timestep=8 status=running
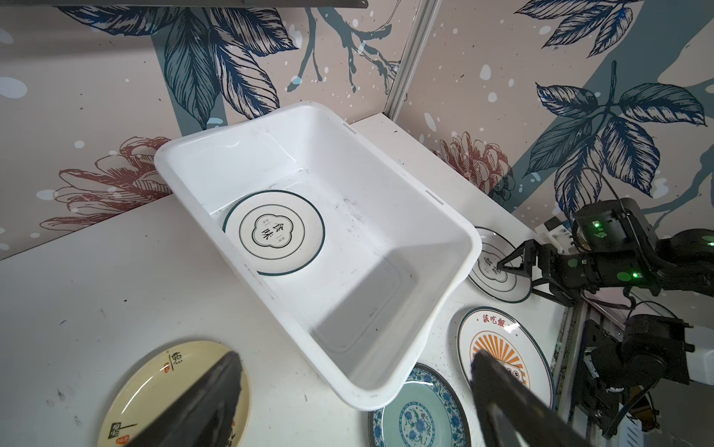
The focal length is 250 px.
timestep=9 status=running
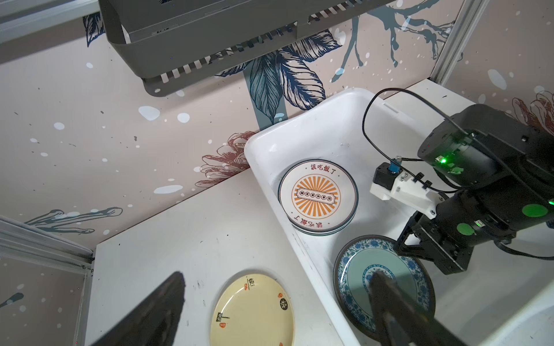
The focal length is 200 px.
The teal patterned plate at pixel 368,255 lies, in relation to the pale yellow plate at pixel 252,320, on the right side of it in the image.
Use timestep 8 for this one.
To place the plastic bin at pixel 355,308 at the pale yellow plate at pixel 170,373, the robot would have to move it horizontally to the left in the image.
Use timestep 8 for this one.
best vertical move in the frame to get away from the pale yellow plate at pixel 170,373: up
